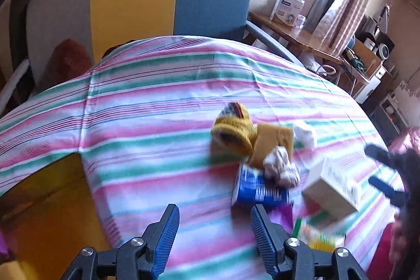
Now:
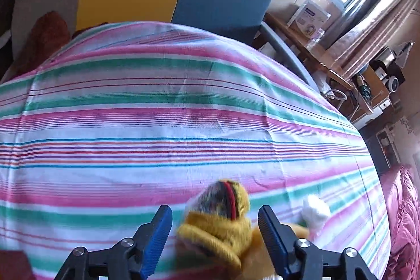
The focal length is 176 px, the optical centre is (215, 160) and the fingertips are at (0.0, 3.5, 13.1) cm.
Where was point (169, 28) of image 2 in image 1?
[181, 38]
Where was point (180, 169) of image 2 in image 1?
[207, 112]
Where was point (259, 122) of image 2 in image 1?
[252, 86]
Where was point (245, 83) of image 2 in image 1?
[237, 63]
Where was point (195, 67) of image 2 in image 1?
[204, 58]
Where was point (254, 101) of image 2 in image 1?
[246, 73]
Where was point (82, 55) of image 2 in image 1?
[127, 59]
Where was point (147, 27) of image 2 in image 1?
[166, 39]
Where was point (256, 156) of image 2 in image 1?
[253, 104]
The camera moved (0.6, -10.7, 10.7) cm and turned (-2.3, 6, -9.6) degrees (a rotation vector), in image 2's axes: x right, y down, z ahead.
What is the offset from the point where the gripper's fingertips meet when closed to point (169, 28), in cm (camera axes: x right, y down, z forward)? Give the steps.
Same point in image 1: (181, 38)
Lens distortion: too large to triangulate
Estimated depth ~ 20.2 cm
Right of the camera ~ -6.8 cm
Down from the camera ~ -19.8 cm
Offset = (right, down, depth) - fingertips = (-6.8, -19.8, 20.2) - (0.0, 3.5, 13.1) = (-6.8, -23.3, 7.1) cm
Is that point where the fingertips would close? no
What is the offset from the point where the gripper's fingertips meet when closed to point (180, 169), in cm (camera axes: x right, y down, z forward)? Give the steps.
Same point in image 1: (207, 112)
Lens distortion: small
With the camera's turn undone = (207, 112) rotated by (2.3, -6, 9.6) degrees = (197, 102)
Parallax in y = 102 - 169 = -67 px
Pixels from centre = 102 - 160 = -58 px
Depth = (focal length * move down - pixels from centre * move ahead) / parallax = (176 * (-10.7) - (-58) * 10.7) / (-67) = (-1883.2 - (-620.6)) / (-67) = -1262.6 / (-67) = 18.8 cm
Right of the camera = (x - centre x) * depth / focal length = (180 - 215) * 18.8 / 176 = -3.7 cm
Down from the camera = (y - centre y) * depth / focal length = (169 - 160) * 18.8 / 176 = 1.0 cm
Offset = (right, down, depth) - fingertips = (-3.7, 1.0, 18.8) - (0.0, 3.5, 13.1) = (-3.7, -2.5, 5.7) cm
Is that point where the fingertips would close? no
